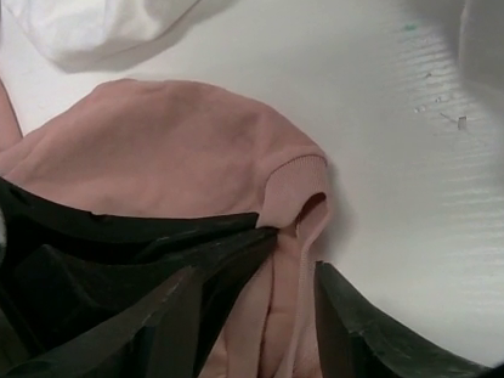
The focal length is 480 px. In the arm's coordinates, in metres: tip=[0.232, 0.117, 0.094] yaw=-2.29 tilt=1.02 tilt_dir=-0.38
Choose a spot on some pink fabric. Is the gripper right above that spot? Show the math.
Pink fabric: pixel (175, 148)
Spot straight below the gripper: (339, 265)
Offset right in the image ≈ -0.076 m
Offset up in the image ≈ 0.056 m
Image right, in the arm's axes = (cos(yaw), sin(yaw)) = (cos(-2.29), sin(-2.29)) = (-0.659, -0.752)
Image up, in the arm's axes = (-sin(yaw), cos(yaw)) = (0.752, -0.659)
Move = offset right × image right + offset up × image up = -0.076 × (-0.659, -0.752) + 0.056 × (0.752, -0.659) = (0.092, 0.020) m
New position = tip + move = (0.232, 0.117) + (0.092, 0.020) = (0.324, 0.137) m
Length of the move = √(0.092² + 0.020²) = 0.094 m
Lined up (within 0.02 m)? 0.094 ≥ 0.02, so no
